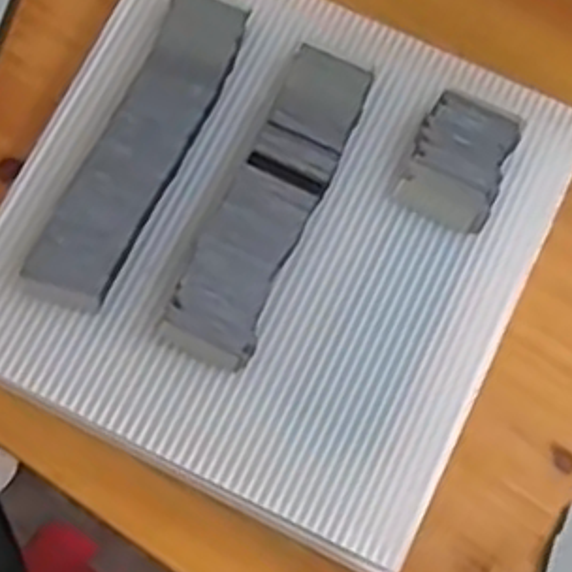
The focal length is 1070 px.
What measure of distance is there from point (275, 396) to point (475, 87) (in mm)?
120

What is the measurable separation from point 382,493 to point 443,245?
79mm

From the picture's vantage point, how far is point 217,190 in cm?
34.0

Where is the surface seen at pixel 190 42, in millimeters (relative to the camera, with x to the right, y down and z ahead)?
(-32, -81, 350)

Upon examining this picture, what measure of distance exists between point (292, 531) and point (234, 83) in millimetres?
143

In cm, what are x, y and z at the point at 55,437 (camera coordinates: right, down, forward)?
(-7.3, 4.8, 34.1)

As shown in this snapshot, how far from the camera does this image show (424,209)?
0.341m

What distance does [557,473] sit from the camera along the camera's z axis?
1.125 ft

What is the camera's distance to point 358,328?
33.5 cm

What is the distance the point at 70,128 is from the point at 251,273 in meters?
0.075

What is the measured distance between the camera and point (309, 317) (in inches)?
13.14

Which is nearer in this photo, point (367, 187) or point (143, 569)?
point (367, 187)

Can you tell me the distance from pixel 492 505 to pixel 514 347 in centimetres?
5.0

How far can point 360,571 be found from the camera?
331 millimetres

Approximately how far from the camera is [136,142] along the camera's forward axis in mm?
340

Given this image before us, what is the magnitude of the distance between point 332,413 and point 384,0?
5.88 inches

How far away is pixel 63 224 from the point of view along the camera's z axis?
1.092 feet

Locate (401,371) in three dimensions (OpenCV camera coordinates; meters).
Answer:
(0.036, 0.026, 0.334)

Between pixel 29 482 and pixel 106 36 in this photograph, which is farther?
pixel 29 482

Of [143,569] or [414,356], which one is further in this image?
[143,569]

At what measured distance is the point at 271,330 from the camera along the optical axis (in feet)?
1.090
